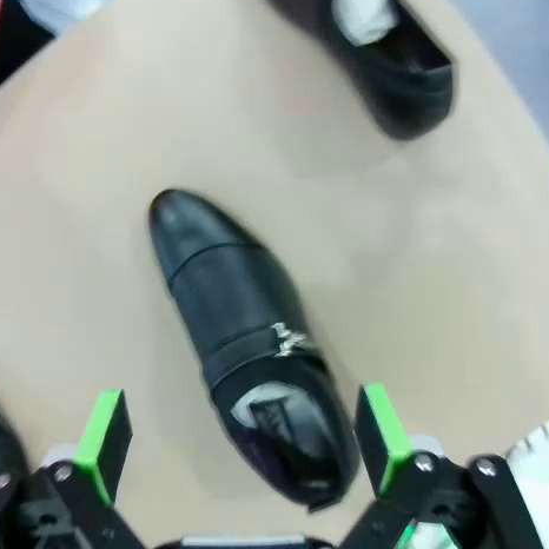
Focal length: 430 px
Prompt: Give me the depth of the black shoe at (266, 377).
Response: 0.264 meters.

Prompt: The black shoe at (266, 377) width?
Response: 0.080 meters.

